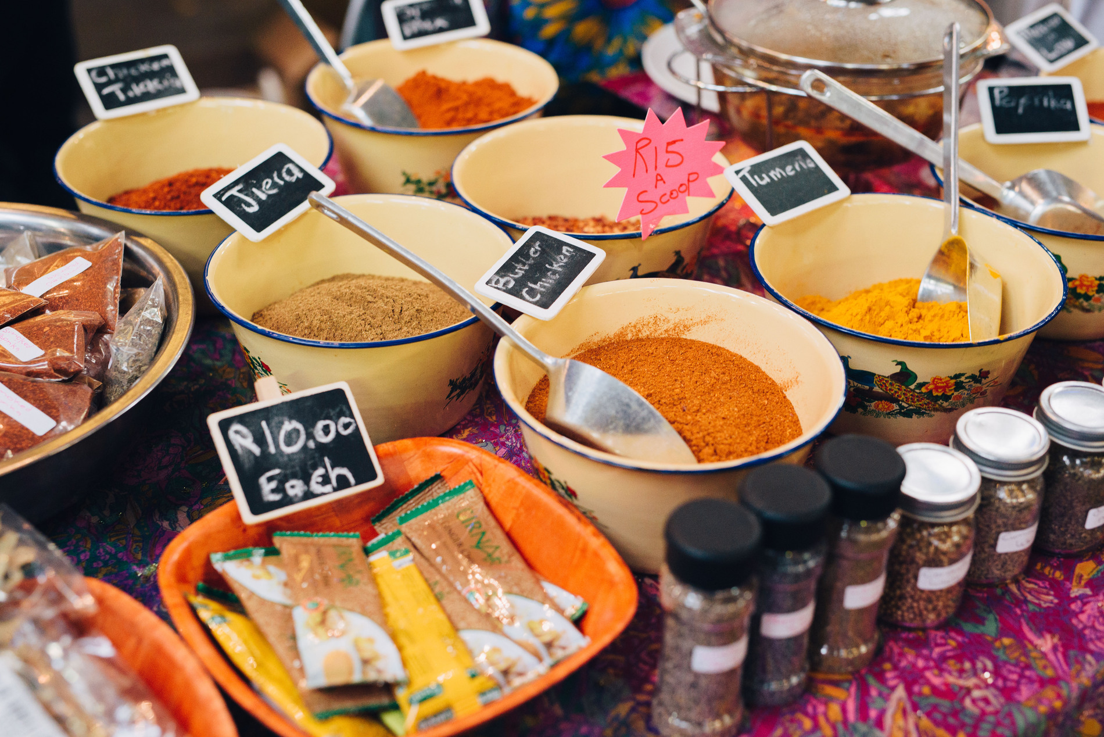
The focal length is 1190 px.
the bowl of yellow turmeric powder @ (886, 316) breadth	7.6 in.
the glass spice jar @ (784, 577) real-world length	4.5 in.
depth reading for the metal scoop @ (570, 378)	27.4 in.
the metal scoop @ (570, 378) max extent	10.5 in.
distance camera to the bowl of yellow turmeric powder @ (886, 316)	31.1 in.
